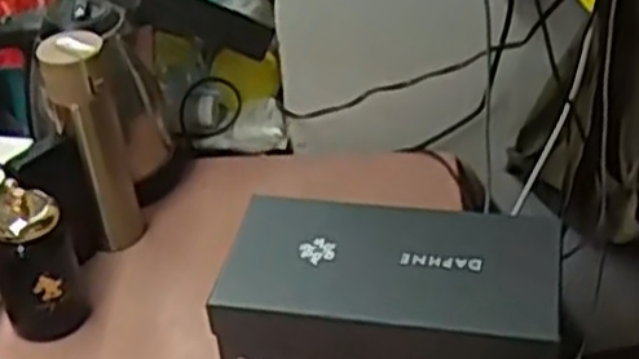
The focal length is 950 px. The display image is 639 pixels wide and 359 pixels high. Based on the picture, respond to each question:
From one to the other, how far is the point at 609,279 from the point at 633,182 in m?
0.17

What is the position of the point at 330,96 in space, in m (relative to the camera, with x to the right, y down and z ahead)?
(0.012, -0.094, 1.088)

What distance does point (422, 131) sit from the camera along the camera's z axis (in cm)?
113.0

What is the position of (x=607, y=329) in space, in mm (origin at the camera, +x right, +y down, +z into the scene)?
(373, 196, 1242)

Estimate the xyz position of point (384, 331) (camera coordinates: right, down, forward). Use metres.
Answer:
(0.055, 0.127, 0.795)

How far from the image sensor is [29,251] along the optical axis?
0.87 m

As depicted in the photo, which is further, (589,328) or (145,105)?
(589,328)

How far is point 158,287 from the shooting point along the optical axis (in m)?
0.95

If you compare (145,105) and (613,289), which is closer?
(145,105)

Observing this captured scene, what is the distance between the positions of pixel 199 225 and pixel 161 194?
0.221 feet

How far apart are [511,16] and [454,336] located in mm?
416

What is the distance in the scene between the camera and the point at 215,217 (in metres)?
1.07

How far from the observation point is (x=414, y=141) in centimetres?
114.7

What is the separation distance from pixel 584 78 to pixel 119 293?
1.880 feet

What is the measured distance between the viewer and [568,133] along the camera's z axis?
107.4 cm

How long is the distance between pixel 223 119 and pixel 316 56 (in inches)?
8.14

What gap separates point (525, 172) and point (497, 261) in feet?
1.14

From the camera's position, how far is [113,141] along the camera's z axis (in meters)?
0.96

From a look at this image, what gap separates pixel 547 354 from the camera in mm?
776

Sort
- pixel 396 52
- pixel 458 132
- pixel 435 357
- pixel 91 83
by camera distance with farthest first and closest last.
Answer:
1. pixel 458 132
2. pixel 396 52
3. pixel 91 83
4. pixel 435 357

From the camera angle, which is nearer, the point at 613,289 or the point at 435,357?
the point at 435,357

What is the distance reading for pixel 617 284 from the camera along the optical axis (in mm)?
1185

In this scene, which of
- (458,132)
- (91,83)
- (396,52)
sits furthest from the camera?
(458,132)
